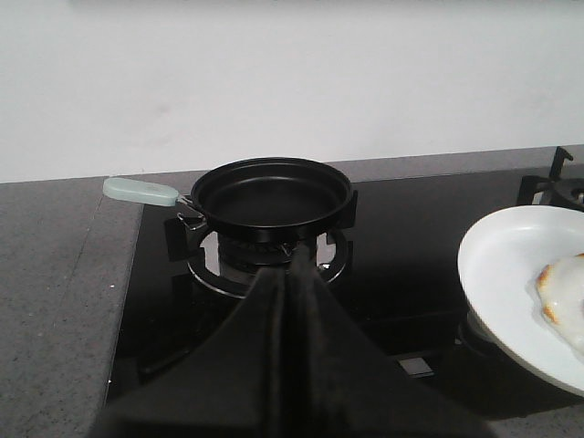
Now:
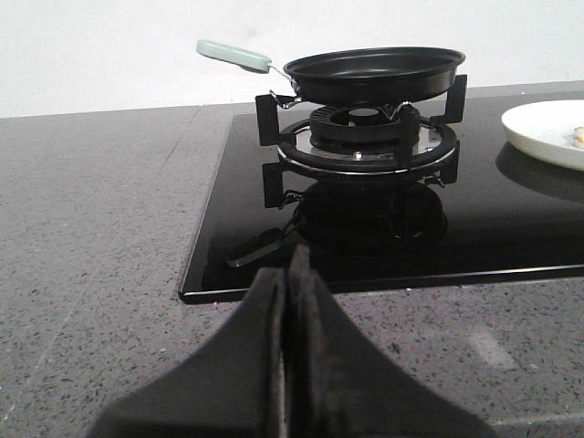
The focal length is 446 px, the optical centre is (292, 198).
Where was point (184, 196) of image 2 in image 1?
[93, 330]
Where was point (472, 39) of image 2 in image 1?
[369, 119]
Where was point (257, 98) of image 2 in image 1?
[166, 222]
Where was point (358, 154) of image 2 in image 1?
hidden
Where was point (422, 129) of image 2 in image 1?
[320, 236]
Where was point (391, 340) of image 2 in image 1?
out of view
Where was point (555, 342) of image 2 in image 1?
out of view
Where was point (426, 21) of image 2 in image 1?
[328, 103]
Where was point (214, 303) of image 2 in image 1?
out of view
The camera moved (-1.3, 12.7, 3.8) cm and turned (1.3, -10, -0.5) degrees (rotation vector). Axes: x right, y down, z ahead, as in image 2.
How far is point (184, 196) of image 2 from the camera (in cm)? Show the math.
In image 1: (93, 330)
Lens distortion: small
Corrected for the turn = (93, 330) rotated by (-1.3, 10, 0.5) degrees = (178, 332)
Parallax in y = 332 - 196 = 136 px
Pixels from centre = 332 - 198 = 134 px
Depth = (focal length * move down - pixels from centre * move ahead) / parallax = (446 * 12.7 - 134 * 3.8) / 136 = (5664.2 - 509.2) / 136 = 5155 / 136 = 37.9 cm
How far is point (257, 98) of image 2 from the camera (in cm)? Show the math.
In image 1: (166, 222)
Lens distortion: small
Corrected for the turn = (166, 222) rotated by (-1.3, 10, 0.5) degrees = (247, 230)
Parallax in y = 230 - 98 = 132 px
Pixels from centre = 230 - 198 = 32 px
Depth = (focal length * move down - pixels from centre * move ahead) / parallax = (446 * 12.7 - 32 * 3.8) / 132 = (5664.2 - 121.6) / 132 = 5542.6 / 132 = 42.0 cm
